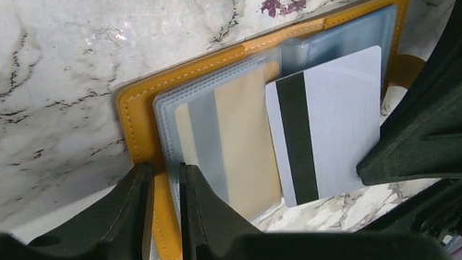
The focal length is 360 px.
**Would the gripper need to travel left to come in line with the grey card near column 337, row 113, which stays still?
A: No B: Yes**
A

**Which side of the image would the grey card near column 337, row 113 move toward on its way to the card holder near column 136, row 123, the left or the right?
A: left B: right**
A

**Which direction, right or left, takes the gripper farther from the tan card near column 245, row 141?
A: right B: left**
B

